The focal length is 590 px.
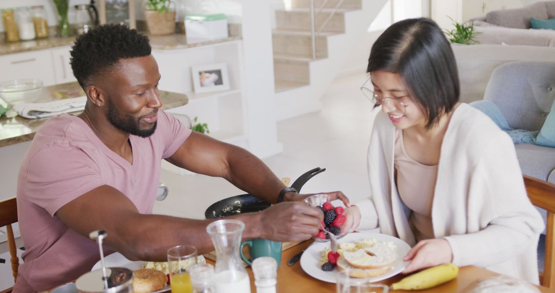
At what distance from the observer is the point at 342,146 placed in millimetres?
4941

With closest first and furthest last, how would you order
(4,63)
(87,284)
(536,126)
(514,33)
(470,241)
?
1. (87,284)
2. (470,241)
3. (536,126)
4. (4,63)
5. (514,33)

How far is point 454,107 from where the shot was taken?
155 cm

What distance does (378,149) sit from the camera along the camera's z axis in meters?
1.73

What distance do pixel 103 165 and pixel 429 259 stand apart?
33.6 inches

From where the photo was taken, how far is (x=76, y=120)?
159 centimetres

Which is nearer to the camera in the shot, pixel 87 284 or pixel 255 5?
pixel 87 284

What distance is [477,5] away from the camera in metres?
9.07

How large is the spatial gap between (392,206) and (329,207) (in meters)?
0.33

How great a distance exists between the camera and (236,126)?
4.78 meters

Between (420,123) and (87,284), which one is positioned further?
(420,123)

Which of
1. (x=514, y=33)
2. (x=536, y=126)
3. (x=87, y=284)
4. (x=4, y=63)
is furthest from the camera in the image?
(x=514, y=33)

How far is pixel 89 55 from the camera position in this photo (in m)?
1.57

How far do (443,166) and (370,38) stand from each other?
274 inches

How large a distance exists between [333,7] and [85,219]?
18.9 ft

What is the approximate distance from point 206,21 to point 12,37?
1604 millimetres

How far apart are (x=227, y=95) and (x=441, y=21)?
5547 mm

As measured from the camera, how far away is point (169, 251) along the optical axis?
116 centimetres

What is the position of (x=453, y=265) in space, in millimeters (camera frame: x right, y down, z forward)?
(378, 256, 1270)

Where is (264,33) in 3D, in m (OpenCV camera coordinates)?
(-0.10, -0.88, 4.61)

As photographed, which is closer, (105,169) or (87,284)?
(87,284)

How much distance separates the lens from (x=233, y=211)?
157 centimetres

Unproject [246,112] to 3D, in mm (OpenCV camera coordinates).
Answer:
(-243, -268, 4699)
